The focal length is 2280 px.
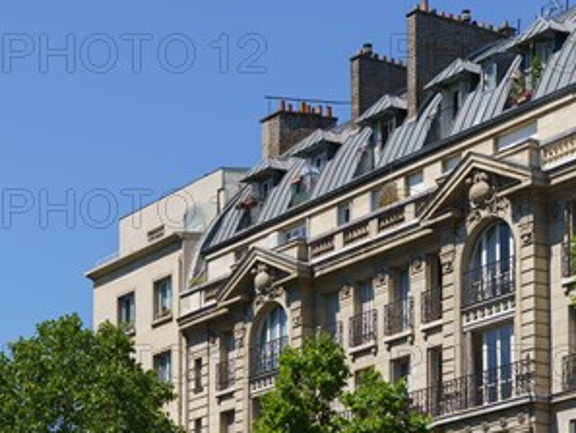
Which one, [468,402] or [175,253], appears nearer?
[468,402]

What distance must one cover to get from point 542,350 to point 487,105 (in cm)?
822

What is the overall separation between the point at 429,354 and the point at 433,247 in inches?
108

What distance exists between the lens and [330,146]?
68.1 m

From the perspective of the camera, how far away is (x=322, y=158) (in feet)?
224

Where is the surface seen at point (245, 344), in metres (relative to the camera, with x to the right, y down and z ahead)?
(-1.25, 3.76, 66.88)

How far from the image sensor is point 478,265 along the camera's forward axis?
187 ft

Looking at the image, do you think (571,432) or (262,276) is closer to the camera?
(571,432)

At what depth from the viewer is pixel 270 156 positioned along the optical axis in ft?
238

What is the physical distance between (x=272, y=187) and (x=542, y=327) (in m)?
17.6

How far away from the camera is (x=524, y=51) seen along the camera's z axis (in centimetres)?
5944

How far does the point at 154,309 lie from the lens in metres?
73.2

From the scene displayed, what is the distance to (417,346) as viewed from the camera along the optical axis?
5895 centimetres

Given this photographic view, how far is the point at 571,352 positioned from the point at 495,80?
960cm

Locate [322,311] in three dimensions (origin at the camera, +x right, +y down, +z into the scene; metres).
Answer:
(0.98, 2.67, 63.90)

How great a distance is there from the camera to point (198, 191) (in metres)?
74.8

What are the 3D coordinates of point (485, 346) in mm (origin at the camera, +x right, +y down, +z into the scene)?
(4904, 3225, 56673)

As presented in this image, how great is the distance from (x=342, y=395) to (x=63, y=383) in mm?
12959

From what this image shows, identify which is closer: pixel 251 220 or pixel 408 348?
pixel 408 348

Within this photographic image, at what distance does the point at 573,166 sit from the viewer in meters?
53.4

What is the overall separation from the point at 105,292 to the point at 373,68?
1348 cm
